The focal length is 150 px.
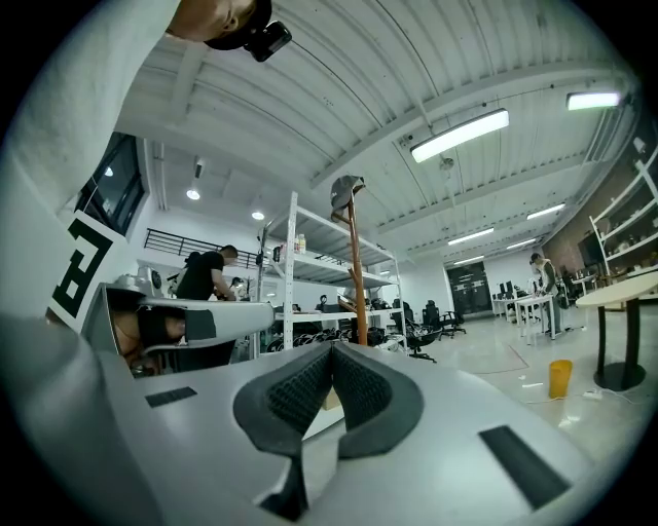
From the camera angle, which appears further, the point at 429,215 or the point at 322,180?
the point at 429,215

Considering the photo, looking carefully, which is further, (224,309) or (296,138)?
(296,138)

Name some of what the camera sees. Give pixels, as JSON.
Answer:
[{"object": "rack", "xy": [357, 280]}]

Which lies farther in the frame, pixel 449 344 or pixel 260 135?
pixel 449 344

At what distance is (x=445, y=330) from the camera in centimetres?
395.3

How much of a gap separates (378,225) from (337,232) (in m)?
2.142

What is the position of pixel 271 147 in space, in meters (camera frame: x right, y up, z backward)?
(-0.718, 1.425, -1.553)

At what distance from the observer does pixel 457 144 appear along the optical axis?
3.577ft

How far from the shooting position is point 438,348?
9.586ft

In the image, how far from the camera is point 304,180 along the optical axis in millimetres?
2072

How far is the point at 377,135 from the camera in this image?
4.540ft

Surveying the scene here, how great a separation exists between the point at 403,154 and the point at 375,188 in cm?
71.2

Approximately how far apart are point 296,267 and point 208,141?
5.944 ft

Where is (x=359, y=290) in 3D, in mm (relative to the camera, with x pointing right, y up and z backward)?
(108, -97, -587)

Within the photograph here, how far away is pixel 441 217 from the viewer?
2916mm

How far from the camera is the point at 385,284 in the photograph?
223.9 cm

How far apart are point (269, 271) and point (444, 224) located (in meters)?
3.880

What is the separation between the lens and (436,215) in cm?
286.9
